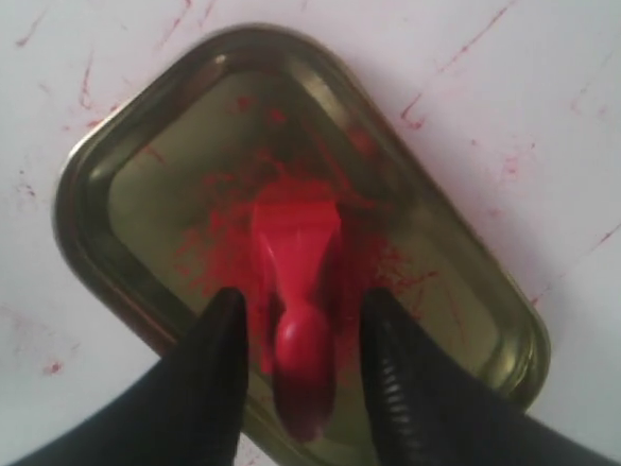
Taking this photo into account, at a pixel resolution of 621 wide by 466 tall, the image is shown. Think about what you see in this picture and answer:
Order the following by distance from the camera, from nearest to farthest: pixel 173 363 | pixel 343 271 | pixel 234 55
1. pixel 173 363
2. pixel 234 55
3. pixel 343 271

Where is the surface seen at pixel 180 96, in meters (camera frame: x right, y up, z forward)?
(-0.032, 0.034, 0.127)

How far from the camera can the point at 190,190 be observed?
5.34 inches

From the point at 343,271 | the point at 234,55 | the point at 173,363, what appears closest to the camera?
the point at 173,363

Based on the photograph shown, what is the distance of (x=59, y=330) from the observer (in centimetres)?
14.7

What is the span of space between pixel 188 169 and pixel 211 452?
73 millimetres

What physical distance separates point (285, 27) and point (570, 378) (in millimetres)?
131

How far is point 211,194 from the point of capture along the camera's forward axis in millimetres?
136

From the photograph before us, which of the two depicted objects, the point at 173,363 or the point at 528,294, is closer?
the point at 173,363

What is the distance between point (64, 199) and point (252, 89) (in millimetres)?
55

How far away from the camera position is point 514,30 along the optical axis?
12.7 cm

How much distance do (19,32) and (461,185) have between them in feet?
0.38

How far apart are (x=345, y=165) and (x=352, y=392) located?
0.227 feet

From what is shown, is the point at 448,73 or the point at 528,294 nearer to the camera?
the point at 448,73

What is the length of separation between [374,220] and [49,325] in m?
0.10

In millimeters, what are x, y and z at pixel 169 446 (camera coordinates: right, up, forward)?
(-18, -28, 69)

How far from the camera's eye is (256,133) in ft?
0.43

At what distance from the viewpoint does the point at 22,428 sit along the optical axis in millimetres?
157

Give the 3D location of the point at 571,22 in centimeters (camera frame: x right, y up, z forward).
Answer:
(6.3, 5.1, 12.8)

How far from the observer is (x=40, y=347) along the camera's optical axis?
14.9cm

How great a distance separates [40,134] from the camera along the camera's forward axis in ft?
0.42

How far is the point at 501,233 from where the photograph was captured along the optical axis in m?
0.14
